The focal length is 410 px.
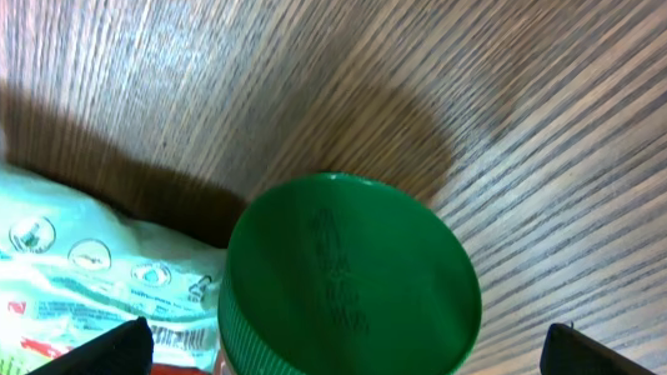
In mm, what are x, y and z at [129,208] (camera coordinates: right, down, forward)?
(-77, 8, 156)

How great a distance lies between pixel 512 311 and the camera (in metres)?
0.159

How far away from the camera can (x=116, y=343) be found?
82 mm

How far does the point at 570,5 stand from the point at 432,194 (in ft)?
0.202

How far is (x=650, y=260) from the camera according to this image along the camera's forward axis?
0.425 ft

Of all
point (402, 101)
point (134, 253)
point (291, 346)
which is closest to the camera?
point (291, 346)

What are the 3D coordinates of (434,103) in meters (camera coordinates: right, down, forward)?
(0.027, -0.022, 0.107)

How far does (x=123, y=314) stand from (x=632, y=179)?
6.86 inches

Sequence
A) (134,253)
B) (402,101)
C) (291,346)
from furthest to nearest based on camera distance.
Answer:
(134,253) > (402,101) > (291,346)

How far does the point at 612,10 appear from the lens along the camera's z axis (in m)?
0.085

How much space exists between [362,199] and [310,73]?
1.49 inches

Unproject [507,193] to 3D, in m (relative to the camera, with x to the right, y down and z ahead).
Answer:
(0.053, 0.002, 0.121)

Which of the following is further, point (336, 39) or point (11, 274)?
point (11, 274)

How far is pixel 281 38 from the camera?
0.337 feet

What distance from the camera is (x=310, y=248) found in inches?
3.99

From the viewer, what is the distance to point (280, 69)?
10.8cm

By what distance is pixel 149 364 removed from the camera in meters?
0.096

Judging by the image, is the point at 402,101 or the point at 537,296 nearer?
the point at 402,101

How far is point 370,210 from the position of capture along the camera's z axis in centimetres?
11.5

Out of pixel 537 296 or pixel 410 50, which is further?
pixel 537 296

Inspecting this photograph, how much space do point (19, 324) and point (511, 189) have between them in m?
0.180

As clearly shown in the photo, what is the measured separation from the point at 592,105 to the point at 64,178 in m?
0.173

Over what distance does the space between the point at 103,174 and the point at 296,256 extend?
0.295ft
